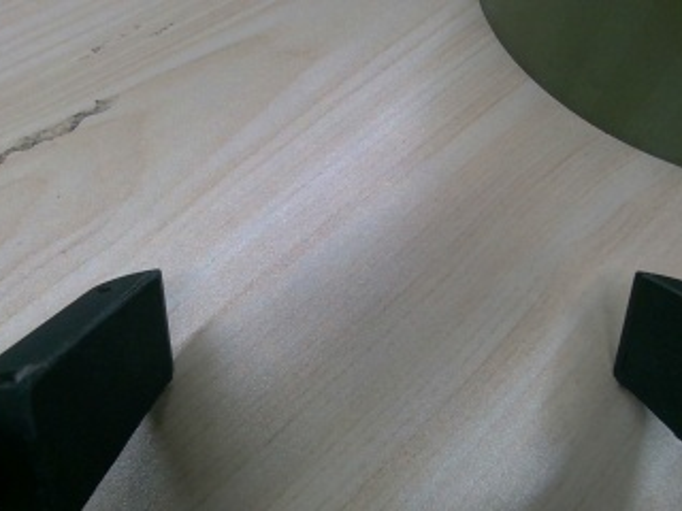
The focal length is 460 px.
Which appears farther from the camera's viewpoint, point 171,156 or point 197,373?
point 171,156

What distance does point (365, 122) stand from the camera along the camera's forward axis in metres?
0.128

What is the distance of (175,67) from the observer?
0.455 ft

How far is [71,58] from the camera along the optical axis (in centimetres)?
14.1

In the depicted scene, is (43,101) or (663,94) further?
(43,101)

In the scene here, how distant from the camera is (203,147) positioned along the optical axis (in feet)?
0.409

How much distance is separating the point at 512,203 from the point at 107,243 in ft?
0.328

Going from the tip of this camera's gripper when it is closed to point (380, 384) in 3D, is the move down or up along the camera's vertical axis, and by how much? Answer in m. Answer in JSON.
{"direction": "down", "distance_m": 0.019}

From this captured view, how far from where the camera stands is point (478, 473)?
0.089 m

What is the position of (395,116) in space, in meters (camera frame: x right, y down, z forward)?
(0.015, -0.039, 0.129)

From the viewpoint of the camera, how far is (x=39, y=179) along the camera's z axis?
0.397ft

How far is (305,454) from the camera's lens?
91 millimetres

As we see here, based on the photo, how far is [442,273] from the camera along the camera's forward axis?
0.107m

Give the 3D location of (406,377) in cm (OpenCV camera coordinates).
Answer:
(1.4, 2.6, 9.7)

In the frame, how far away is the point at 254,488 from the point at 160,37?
0.433 ft

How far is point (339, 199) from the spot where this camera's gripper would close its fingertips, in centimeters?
2.5

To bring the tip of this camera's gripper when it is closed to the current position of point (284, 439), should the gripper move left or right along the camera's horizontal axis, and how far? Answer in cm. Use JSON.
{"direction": "left", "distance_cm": 2.4}

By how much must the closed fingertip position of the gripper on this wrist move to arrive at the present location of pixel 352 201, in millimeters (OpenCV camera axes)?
(-9, -21, 3)

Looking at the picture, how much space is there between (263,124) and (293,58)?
2.7 centimetres

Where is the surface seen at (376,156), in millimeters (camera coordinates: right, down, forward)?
(9, -26, 123)

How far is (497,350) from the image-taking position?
0.099 m

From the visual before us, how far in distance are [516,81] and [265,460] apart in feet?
0.395

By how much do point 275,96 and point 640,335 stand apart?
0.107m

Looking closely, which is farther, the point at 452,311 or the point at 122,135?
the point at 122,135

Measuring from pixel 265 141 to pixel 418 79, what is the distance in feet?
0.160
